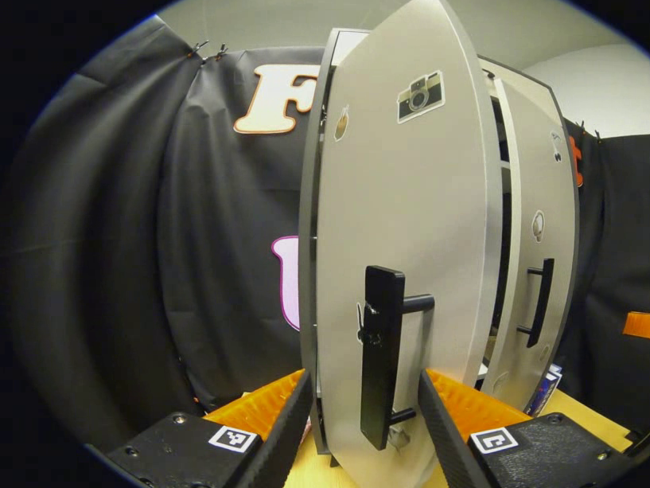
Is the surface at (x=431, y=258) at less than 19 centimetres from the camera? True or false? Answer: True
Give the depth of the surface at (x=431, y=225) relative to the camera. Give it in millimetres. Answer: 132 millimetres
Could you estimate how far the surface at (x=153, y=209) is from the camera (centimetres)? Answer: 55.1 centimetres
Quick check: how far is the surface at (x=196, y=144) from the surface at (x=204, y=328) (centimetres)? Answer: 56.1 centimetres
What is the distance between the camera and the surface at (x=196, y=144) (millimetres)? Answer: 592 millimetres
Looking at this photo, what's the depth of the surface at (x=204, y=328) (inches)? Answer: 23.7 inches
